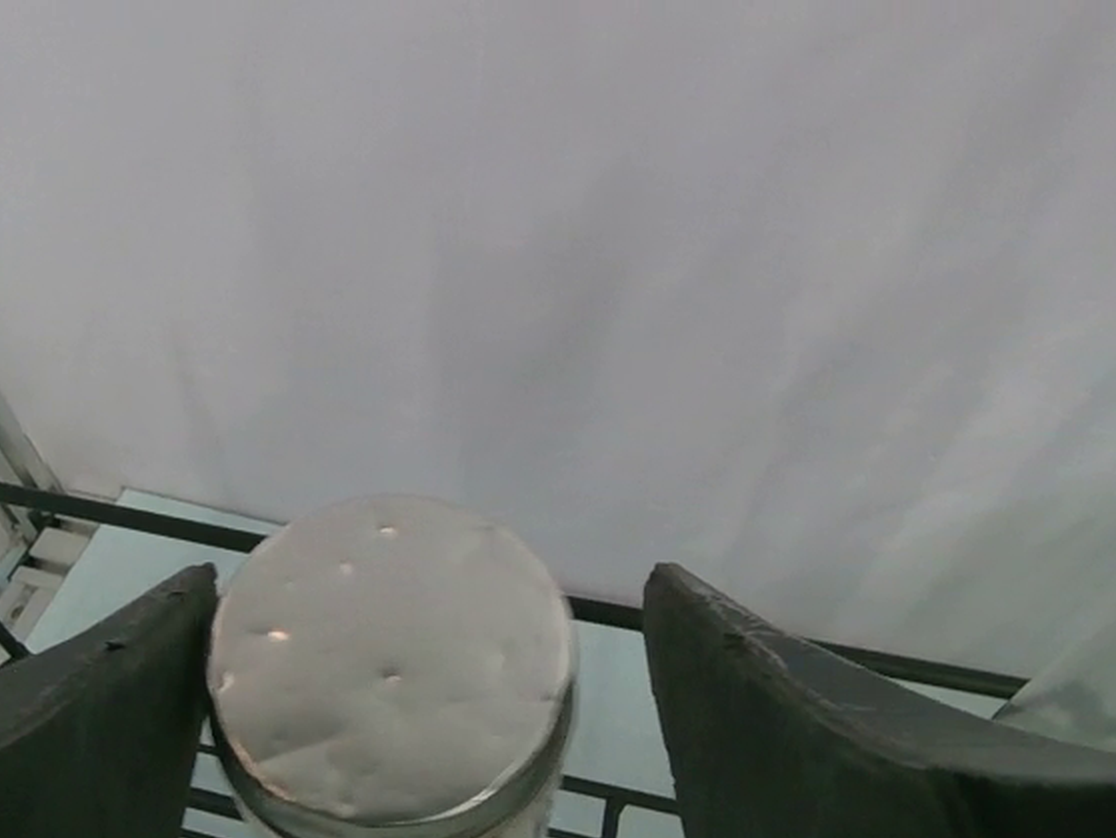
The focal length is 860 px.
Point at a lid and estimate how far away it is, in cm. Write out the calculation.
Location: (391, 629)
Edge pixels: (209, 676), (571, 676)
Size in pixels = 571 - 209 = 362 px
Actual size: about 5.6 cm
Distance = focal length * actual size / size in pixels = 860 * 5.6 / 362 = 13.3 cm
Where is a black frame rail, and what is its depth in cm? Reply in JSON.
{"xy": [179, 529], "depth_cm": 20.8}
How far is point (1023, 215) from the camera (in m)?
0.254
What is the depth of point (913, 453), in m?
0.335
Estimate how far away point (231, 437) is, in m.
0.454
